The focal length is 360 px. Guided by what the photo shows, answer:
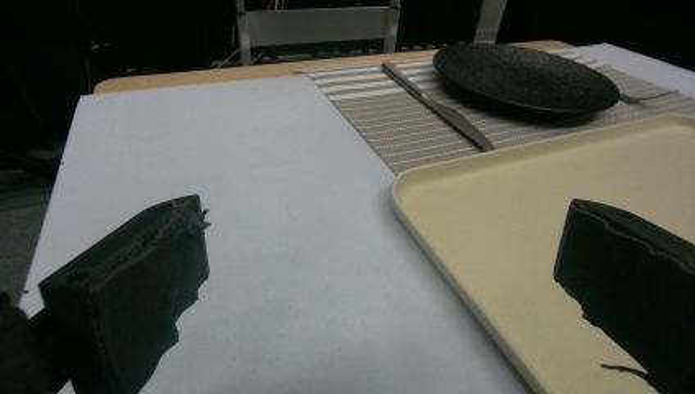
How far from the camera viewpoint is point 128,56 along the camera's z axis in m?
1.681

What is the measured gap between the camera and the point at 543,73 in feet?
1.499

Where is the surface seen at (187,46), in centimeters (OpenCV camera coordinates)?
(-70.7, -66.5, 156.1)

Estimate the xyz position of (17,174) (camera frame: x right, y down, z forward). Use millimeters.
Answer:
(-1117, -77, 1193)

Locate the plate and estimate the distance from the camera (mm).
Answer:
(526, 77), 446 mm

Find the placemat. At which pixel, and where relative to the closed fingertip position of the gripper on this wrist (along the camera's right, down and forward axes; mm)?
(377, 107), offset (22, -102, 262)

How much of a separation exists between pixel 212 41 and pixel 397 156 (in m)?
1.844

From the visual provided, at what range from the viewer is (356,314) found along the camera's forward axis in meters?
0.186

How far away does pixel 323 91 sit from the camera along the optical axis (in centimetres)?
39.8

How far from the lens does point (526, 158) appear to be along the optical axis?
1.003ft

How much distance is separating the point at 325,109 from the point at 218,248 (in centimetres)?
19.9

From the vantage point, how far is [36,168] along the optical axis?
3.676 feet

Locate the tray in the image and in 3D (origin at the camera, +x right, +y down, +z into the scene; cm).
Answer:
[510,204], at (11.8, 0.5, 25.8)

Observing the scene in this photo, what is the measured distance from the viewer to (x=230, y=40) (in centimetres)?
179.2

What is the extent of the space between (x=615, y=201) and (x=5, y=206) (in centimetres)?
149.2

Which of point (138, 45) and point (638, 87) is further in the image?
point (138, 45)

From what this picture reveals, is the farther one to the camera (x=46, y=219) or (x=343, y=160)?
(x=343, y=160)

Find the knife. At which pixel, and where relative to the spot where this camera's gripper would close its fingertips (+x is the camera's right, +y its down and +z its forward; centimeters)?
[438, 107], offset (8.6, -10.2, 26.0)

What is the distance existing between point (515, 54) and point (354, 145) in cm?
31.9

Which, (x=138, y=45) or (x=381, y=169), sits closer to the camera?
(x=381, y=169)

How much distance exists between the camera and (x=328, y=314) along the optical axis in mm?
185
